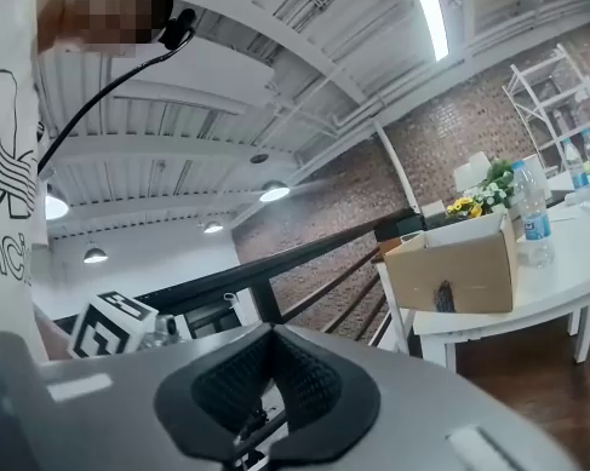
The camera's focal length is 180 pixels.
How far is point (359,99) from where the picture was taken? 2.415 m
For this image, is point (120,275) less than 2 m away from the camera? no
